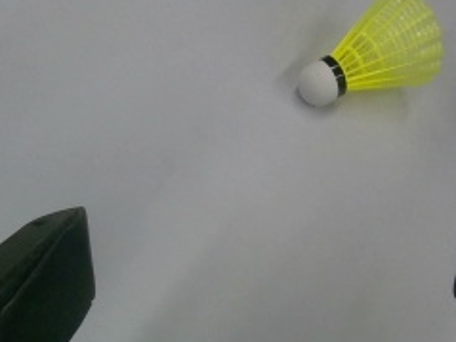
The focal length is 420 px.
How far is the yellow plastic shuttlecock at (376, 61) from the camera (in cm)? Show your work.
Physical span ≈ 4.6 cm
Edges: (347, 32), (399, 85)
Span in pixels = √((399 − 347)² + (85 − 32)²) = 74 px
Depth = focal length × physical span ÷ span in pixels = 420 × 4.6 ÷ 74 = 26.1 cm
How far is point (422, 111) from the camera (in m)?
0.290
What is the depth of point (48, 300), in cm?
6.8
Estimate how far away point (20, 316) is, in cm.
6.0
